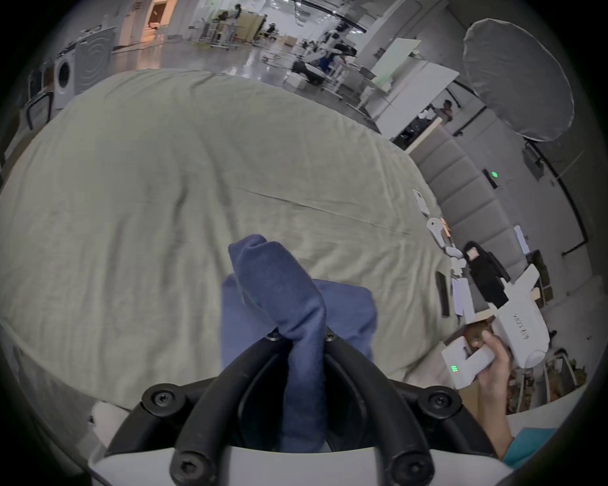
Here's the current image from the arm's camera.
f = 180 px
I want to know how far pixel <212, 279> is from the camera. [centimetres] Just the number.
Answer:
22.9
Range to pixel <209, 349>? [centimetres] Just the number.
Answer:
18.5
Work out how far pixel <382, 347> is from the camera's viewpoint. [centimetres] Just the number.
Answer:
30.9
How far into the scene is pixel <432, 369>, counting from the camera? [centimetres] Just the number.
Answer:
34.0
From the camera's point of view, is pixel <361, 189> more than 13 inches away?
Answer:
Yes
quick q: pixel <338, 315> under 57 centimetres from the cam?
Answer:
Yes
